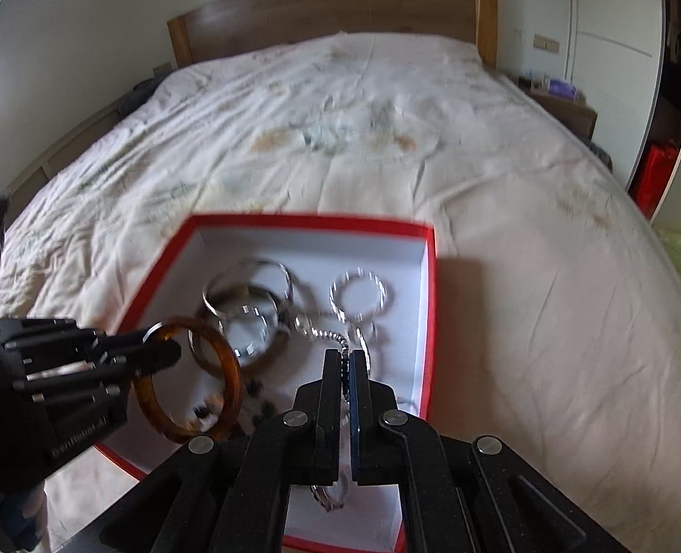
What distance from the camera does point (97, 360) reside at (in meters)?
0.118

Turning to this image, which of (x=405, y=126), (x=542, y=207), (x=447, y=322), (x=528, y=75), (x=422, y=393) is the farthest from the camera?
(x=528, y=75)

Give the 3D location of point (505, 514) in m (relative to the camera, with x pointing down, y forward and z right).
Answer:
(0.048, 0.040, 0.033)

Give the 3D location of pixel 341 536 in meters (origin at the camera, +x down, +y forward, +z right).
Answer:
(0.136, 0.114, 0.000)

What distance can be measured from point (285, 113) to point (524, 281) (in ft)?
1.662

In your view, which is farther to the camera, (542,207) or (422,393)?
(542,207)

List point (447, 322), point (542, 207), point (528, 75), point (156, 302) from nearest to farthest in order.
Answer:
point (447, 322)
point (156, 302)
point (542, 207)
point (528, 75)

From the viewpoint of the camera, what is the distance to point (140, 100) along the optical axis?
1326 mm

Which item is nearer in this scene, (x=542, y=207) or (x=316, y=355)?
(x=316, y=355)

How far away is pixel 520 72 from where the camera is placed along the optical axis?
1.186 m

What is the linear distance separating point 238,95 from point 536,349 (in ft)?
2.889

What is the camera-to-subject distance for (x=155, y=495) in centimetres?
4.5

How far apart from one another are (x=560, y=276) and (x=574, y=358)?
0.068 meters

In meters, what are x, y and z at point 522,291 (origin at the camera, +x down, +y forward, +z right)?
(0.010, 0.185, 0.127)

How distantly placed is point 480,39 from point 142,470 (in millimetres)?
1836

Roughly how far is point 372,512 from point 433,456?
0.102 m

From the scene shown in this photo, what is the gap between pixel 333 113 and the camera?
0.482 metres

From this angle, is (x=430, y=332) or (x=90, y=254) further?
(x=90, y=254)

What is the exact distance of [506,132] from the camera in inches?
15.17

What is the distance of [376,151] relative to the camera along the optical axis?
13.90 inches

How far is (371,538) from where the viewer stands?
11.2cm

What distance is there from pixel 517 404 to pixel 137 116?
1.472 meters

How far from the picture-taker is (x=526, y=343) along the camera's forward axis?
0.529ft
